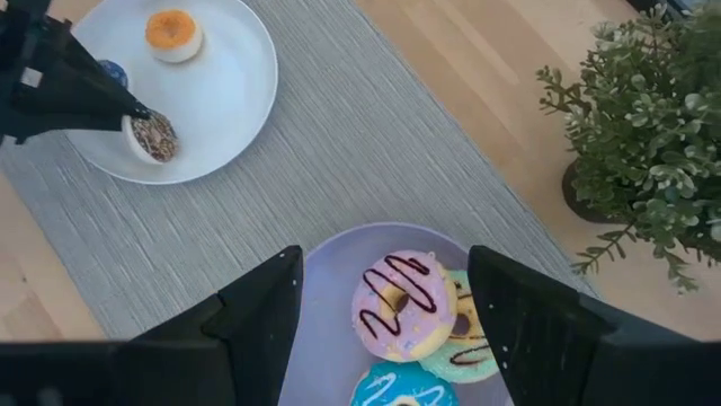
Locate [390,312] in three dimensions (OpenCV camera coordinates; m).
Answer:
(0.023, 0.079, 0.270)

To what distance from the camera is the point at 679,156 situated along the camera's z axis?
17.9cm

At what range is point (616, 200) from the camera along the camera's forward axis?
224 mm

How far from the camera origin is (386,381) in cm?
27.6

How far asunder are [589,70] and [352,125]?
194mm

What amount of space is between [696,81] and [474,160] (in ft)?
0.575

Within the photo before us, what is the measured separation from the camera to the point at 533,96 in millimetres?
361

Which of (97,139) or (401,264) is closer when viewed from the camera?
(401,264)

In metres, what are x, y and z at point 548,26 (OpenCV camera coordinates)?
(0.195, -0.185, 0.376)

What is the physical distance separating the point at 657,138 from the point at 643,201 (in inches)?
1.49

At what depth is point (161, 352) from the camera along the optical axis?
0.138 feet

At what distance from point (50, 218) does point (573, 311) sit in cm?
41.0

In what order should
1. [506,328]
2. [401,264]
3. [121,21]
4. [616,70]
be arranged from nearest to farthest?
[506,328] → [616,70] → [401,264] → [121,21]

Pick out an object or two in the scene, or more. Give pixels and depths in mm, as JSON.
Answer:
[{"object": "lilac plate", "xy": [321, 282], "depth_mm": 315}, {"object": "green-white donut", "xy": [460, 344], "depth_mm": 262}, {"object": "blue donut", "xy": [398, 389], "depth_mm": 274}, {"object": "pink donut", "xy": [404, 302], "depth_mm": 270}, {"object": "orange mini donut", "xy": [174, 33], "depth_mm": 334}]

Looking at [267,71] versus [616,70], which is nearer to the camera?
[616,70]

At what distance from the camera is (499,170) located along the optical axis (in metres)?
0.346

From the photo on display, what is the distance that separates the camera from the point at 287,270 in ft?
0.280

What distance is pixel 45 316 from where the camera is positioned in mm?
311
